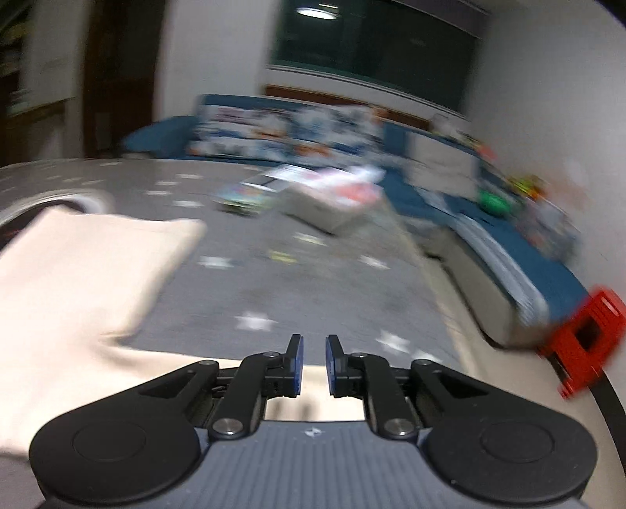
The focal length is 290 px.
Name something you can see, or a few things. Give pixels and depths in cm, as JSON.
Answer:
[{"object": "blue sofa", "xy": [488, 234], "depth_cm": 137.1}]

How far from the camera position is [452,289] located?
60.24 inches

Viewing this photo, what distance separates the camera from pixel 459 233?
1495 mm

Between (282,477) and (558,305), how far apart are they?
150.8 cm

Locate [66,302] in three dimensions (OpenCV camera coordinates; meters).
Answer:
(-0.236, 0.031, 0.203)

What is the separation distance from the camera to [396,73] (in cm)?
230.4

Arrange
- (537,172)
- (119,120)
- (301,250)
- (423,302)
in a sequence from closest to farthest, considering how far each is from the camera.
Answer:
(423,302) < (301,250) < (537,172) < (119,120)

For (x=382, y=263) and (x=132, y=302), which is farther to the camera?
(x=382, y=263)

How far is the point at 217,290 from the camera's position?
0.888 feet

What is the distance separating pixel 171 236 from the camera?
30.7cm

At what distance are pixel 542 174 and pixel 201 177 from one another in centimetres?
225.2

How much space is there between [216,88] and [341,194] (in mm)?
1967

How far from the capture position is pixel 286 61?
2179 millimetres

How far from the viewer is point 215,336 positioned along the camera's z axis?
22.8cm

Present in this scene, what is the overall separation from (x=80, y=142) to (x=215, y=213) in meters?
2.572

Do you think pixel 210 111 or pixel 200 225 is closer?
pixel 200 225

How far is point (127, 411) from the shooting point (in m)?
0.053

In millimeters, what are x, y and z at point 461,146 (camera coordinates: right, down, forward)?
(1221, -1016, 2008)
